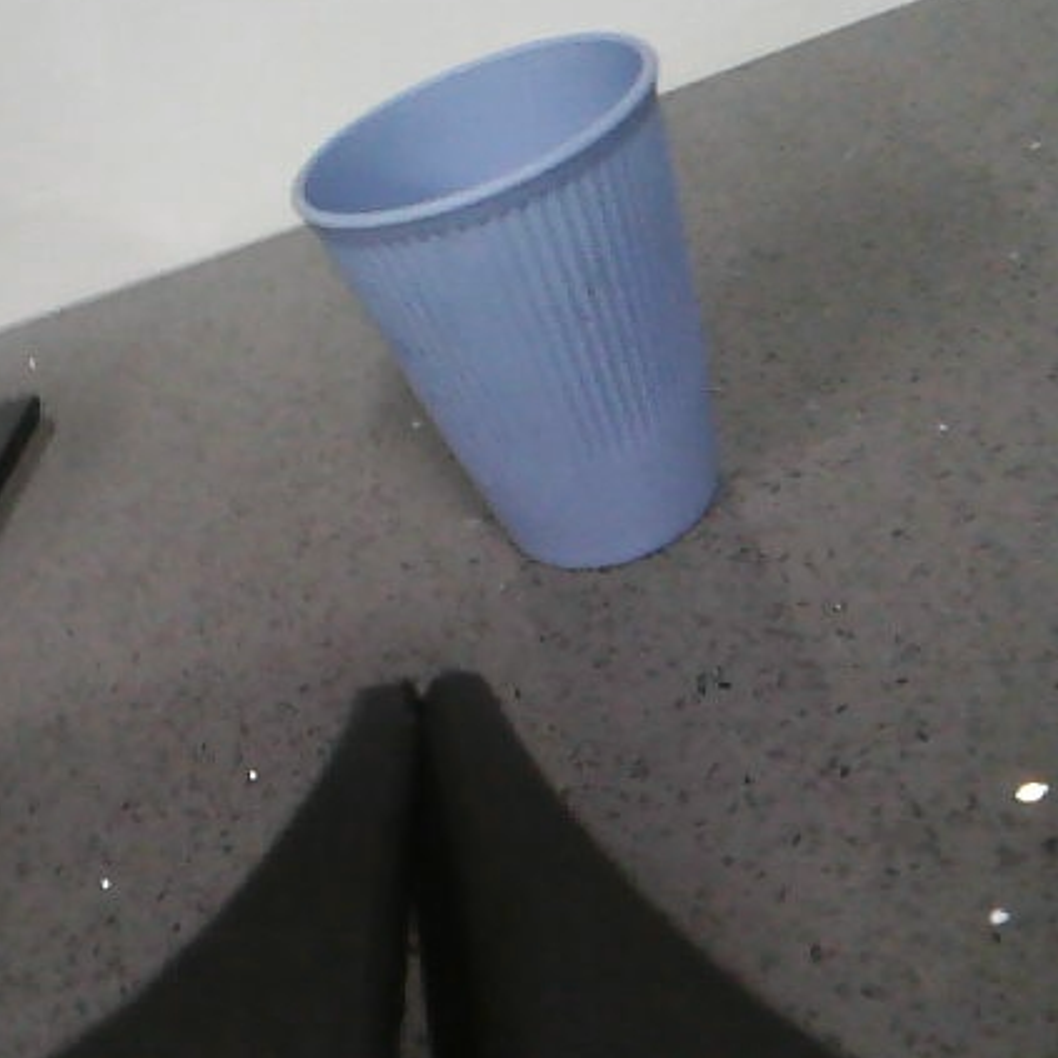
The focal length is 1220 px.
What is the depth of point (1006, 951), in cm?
19.0
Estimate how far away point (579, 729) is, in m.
0.26
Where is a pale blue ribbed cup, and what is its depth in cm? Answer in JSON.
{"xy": [496, 211], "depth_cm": 23.0}
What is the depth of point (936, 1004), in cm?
18.8
